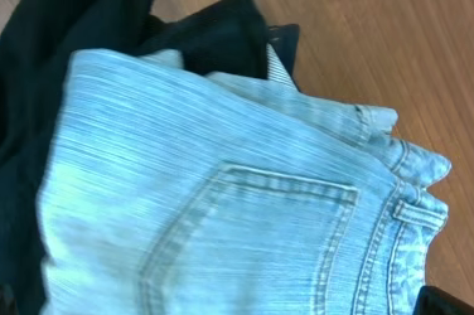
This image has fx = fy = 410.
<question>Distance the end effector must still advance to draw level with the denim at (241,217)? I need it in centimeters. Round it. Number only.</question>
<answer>11</answer>
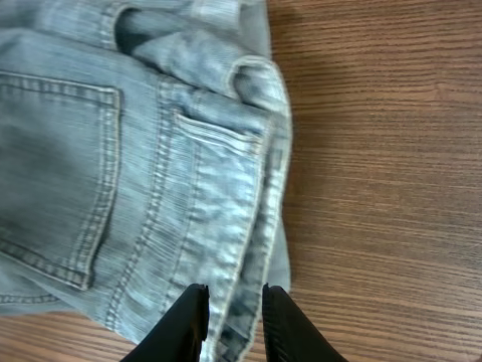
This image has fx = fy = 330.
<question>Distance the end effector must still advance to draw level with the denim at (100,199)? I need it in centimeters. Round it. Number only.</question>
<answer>14</answer>
